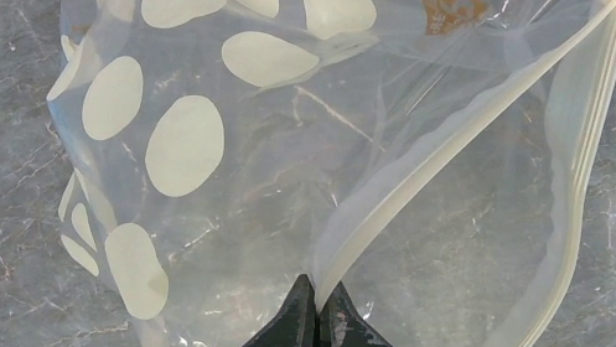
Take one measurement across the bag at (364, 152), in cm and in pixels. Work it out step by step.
Physical span ~ 31.3 cm
Edges: (65, 146), (593, 157)
Span in pixels = sqrt((593 - 65)**2 + (157 - 146)**2) = 528 px
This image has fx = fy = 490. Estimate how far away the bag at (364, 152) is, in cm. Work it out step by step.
Distance = focal length * physical span / span in pixels = 490 * 31.3 / 528 = 29.0 cm
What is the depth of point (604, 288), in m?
0.309
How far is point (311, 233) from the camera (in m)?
0.293
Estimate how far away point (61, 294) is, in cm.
30.5
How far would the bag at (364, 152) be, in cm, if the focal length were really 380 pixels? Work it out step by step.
Distance = focal length * physical span / span in pixels = 380 * 31.3 / 528 = 22.5 cm
